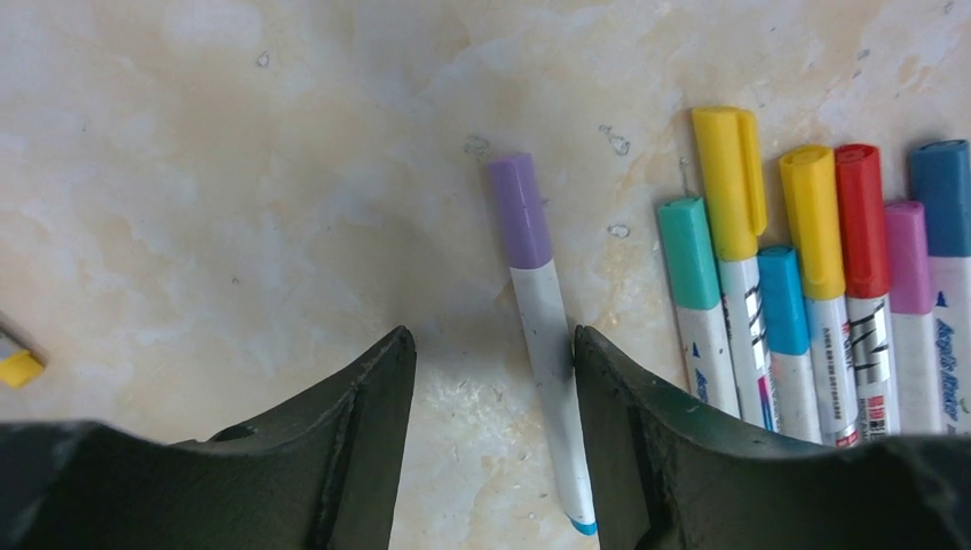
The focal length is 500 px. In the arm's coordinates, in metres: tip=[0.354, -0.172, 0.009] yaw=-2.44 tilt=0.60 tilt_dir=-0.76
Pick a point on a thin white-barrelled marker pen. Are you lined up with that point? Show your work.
Thin white-barrelled marker pen: at (546, 344)
Spot straight below the gripper: (494, 337)
Error right in the image ≈ 0.016 m
Error up in the image ≈ 0.000 m
Image right, in the arm's axes = (cos(yaw), sin(yaw)) = (cos(-2.44), sin(-2.44)) = (-0.764, -0.645)
Image up, in the arm's axes = (-sin(yaw), cos(yaw)) = (0.645, -0.764)
Move = error right · image right + error up · image up = 0.016 · (-0.764, -0.645) + 0.000 · (0.645, -0.764) = (-0.012, -0.010) m
New position = tip + move = (0.354, -0.172) + (-0.012, -0.010) = (0.342, -0.182) m
Distance to move = √((-0.012)² + (-0.010)²) = 0.016 m
Lined up (within 0.02 m)? 0.016 < 0.02, so yes
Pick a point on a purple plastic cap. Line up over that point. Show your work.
Purple plastic cap: at (518, 211)
Spot straight below the gripper: (494, 337)
Error right in the image ≈ 0.007 m
Error up in the image ≈ 0.040 m
Image right, in the arm's axes = (cos(yaw), sin(yaw)) = (cos(-2.44), sin(-2.44)) = (-0.764, -0.645)
Image up, in the arm's axes = (-sin(yaw), cos(yaw)) = (0.645, -0.764)
Move = error right · image right + error up · image up = 0.007 · (-0.764, -0.645) + 0.040 · (0.645, -0.764) = (0.020, -0.035) m
New position = tip + move = (0.354, -0.172) + (0.020, -0.035) = (0.374, -0.207) m
Distance to move = √(0.020² + (-0.035)²) = 0.040 m
Lined up before the move (within 0.02 m)? 0.040 ≥ 0.02, so no
